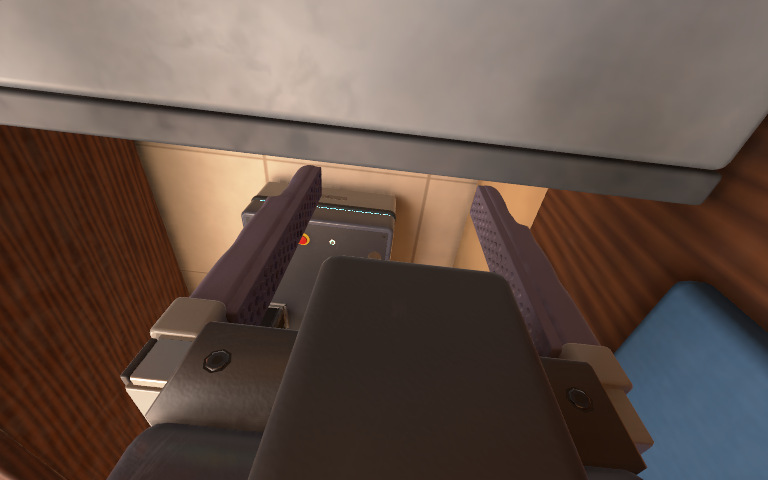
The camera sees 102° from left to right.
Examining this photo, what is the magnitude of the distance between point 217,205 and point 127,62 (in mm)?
1134

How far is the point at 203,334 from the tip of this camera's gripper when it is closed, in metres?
0.122

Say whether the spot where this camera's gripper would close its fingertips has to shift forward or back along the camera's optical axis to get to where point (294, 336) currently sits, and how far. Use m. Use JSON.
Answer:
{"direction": "back", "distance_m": 0.103}

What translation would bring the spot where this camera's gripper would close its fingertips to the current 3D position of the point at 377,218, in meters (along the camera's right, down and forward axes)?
(-0.028, -0.043, 0.837)

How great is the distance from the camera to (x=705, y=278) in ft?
0.877

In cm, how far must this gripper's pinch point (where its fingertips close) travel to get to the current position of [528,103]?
13.6

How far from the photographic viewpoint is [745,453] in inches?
8.12

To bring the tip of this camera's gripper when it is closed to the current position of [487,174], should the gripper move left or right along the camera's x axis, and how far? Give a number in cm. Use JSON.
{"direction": "right", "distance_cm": 7.9}

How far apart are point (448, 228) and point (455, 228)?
0.091 feet

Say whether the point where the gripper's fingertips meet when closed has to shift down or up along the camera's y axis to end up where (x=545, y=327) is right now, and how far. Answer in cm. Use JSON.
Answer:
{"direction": "down", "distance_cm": 5.1}

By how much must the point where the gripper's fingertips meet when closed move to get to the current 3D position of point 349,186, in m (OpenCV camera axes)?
(-0.137, -0.175, 1.006)

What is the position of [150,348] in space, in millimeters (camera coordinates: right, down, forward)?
(-50, 23, 67)

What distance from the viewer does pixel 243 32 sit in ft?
0.692

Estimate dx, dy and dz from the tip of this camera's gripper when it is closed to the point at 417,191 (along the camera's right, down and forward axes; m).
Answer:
(0.118, -0.156, 1.003)

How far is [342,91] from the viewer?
0.750ft

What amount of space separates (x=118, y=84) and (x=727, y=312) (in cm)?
49.1

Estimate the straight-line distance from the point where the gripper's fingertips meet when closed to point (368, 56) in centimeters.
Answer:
11.3

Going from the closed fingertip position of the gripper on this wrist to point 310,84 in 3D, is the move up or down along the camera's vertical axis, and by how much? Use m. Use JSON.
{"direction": "up", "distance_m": 0.087}

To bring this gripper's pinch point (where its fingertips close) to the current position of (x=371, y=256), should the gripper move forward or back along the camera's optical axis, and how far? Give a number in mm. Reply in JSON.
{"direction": "back", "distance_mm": 112}

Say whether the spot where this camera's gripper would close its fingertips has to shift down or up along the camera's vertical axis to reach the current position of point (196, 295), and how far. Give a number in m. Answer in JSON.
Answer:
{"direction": "down", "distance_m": 0.041}
